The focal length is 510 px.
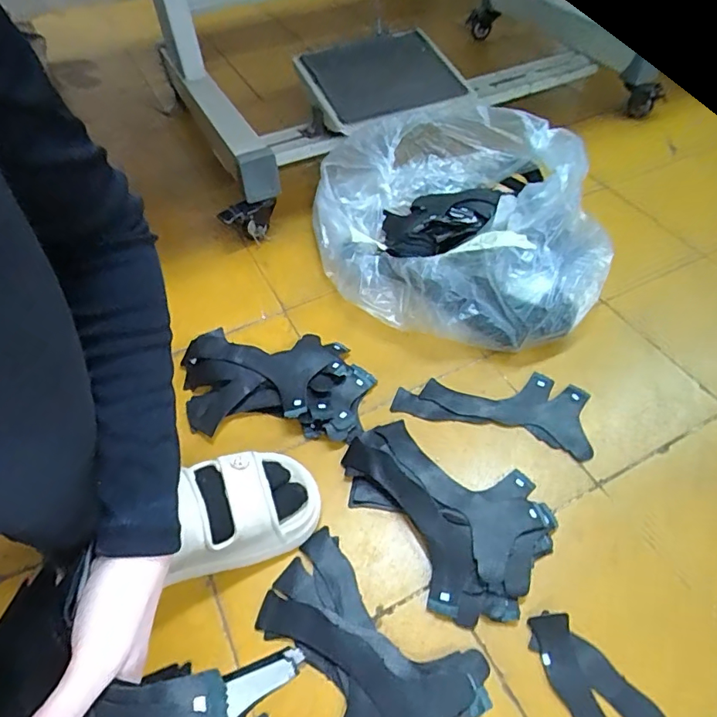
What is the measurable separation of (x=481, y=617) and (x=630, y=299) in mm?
465

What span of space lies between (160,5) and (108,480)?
31.61 inches

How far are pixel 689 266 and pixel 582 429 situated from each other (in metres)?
0.326

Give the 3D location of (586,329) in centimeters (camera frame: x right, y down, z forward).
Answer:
(29.1, -3.7, 64.7)

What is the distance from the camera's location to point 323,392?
59.0 centimetres

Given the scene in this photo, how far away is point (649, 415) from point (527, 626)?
0.282 m

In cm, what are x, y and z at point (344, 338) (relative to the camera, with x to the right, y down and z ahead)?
(-1.8, -2.7, 65.8)

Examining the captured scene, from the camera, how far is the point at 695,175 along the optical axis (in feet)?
2.680

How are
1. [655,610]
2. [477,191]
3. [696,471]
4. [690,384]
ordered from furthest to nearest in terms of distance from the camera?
[477,191] > [690,384] > [696,471] > [655,610]

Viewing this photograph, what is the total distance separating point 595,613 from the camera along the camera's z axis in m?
0.458

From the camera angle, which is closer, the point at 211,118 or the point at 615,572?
the point at 615,572

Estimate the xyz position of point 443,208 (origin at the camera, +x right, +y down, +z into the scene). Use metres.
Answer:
(0.116, -0.204, 0.688)

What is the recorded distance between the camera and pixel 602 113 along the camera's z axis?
0.938 metres

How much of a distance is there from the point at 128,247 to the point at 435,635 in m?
0.410

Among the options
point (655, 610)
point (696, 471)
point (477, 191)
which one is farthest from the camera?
point (477, 191)

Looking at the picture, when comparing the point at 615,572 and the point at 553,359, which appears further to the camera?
the point at 553,359

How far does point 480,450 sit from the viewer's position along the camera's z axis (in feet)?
1.828

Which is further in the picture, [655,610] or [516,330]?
[516,330]

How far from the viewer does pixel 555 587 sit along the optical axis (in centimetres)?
47.1

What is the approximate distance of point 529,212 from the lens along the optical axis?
58.2 cm

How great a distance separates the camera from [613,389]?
23.86 inches

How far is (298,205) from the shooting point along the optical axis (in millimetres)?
828

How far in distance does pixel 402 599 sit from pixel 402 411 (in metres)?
0.206
